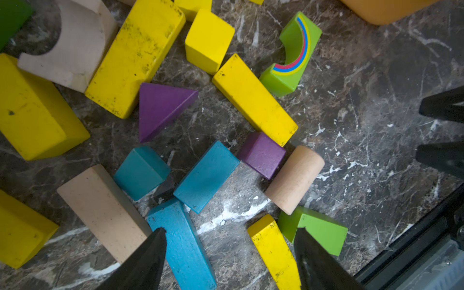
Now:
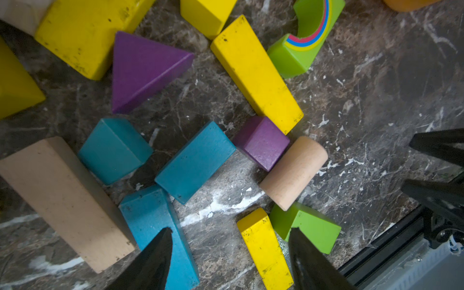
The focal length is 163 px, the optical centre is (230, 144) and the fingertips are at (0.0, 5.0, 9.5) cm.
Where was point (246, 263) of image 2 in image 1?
[260, 268]
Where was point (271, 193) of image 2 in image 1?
[274, 199]
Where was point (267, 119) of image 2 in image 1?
[263, 134]
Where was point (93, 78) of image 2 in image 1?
[124, 117]
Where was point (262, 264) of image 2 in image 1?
[274, 268]
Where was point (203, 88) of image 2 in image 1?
[209, 114]
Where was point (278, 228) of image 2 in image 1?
[286, 232]
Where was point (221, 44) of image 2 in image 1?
[219, 78]
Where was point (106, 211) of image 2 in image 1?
[136, 222]
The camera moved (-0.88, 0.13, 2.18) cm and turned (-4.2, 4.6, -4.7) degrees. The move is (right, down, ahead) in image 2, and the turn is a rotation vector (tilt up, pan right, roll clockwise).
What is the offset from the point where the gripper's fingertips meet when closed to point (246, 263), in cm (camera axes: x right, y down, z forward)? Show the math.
Match in image 1: (260, 268)
Lens distortion: small
Without the rotation = (260, 268) rotated by (4.2, -4.6, 4.7) degrees = (236, 251)
Disparity in y = 251 - 263 = -12 px
Pixels from centre = 251 - 144 = 107 px
Depth = (focal length * move down - pixels from centre * move ahead) / disparity = (163 * 0.13 - 107 * 2.18) / (-12) = (21.19 - 233.26) / (-12) = -212.07 / (-12) = 17.7 cm
Right of the camera ~ 1.8 cm
Down from the camera ~ 12.1 cm
From the fingertips = (right, down, depth) - fingertips = (1.8, 12.1, 17.7) - (0.0, 5.0, 9.5) = (1.8, 7.1, 8.2) cm
Between the fingers? no
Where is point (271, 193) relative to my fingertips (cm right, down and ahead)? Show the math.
Match in image 1: (274, 199)
Lens distortion: small, but non-square pixels can throw off triangulation
Estimated depth ~ 13.5 cm
Right of the camera ~ 3.4 cm
Down from the camera ~ 3.8 cm
From the fingertips = (right, down, depth) - fingertips = (3.4, 3.8, 13.5) - (0.0, 5.0, 9.5) = (3.4, -1.2, 4.0) cm
Between the fingers? no
